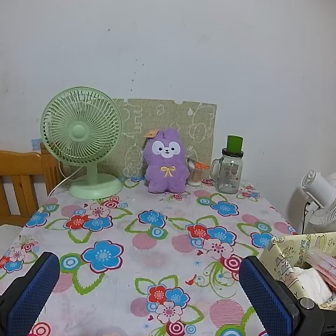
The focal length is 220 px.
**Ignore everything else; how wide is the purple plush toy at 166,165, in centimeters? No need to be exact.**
I'd say 12 centimeters.

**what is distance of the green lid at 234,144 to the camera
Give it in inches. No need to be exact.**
I'd estimate 25 inches.

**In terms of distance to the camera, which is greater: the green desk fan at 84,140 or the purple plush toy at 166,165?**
The purple plush toy.

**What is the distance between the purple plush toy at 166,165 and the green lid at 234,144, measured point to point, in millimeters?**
Best guess: 226 millimeters.

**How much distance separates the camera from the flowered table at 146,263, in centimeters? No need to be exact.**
The flowered table at 146,263 sits about 40 centimeters away.

